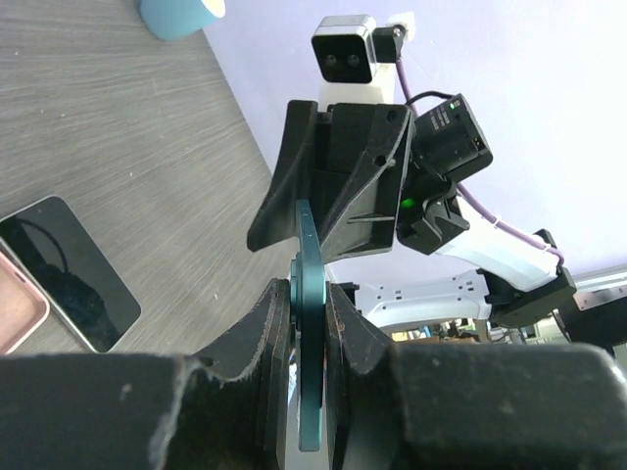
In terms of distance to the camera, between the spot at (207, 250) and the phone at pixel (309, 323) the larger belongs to the spot at (207, 250).
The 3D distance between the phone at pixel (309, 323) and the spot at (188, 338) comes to 39 centimeters.
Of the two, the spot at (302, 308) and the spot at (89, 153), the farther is the spot at (89, 153).
